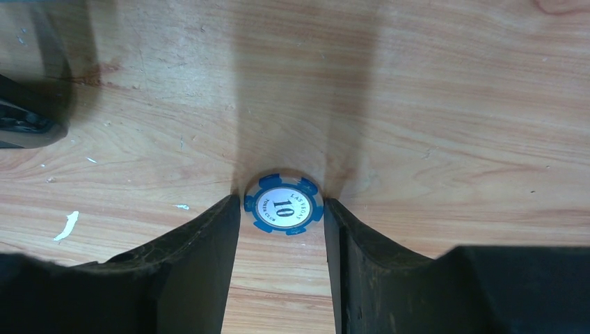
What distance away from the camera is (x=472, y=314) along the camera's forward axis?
0.101 feet

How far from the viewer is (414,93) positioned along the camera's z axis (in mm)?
115

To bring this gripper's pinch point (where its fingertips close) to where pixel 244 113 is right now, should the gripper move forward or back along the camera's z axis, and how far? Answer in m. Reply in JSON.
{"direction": "back", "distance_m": 0.027}

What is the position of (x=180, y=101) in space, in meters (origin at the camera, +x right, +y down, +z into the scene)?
(-0.045, -0.025, 0.120)

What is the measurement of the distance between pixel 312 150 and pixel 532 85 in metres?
0.09

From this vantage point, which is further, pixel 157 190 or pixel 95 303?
pixel 157 190

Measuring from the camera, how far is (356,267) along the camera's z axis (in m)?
0.07

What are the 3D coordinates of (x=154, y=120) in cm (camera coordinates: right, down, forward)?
(-5.8, -1.9, 12.5)

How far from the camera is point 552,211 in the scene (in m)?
0.15

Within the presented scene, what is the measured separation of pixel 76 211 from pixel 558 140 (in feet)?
0.77

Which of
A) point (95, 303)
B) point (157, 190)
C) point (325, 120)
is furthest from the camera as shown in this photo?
point (157, 190)

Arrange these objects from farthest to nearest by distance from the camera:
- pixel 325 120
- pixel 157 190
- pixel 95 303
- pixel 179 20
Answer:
pixel 157 190
pixel 325 120
pixel 179 20
pixel 95 303

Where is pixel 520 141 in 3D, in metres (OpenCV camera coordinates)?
(0.098, -0.010, 0.127)

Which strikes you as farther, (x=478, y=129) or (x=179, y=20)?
(x=478, y=129)

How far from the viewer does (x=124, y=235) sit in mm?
168

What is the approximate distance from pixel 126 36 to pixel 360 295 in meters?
0.11

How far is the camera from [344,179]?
14.1 centimetres

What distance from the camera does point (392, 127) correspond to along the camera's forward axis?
12.4 cm

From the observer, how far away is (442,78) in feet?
0.37

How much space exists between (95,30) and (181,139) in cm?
4.9

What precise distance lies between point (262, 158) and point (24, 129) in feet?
0.28

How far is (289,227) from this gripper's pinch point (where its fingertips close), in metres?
0.01

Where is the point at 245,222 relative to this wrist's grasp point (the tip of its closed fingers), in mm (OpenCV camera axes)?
(-19, 13, 10)

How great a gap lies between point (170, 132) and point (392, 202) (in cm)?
10.9

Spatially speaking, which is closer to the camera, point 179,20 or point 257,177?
point 179,20

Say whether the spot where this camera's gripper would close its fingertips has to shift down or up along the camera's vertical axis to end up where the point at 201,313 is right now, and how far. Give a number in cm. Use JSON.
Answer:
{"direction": "down", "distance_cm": 2.7}

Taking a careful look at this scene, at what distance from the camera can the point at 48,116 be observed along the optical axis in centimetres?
10.3
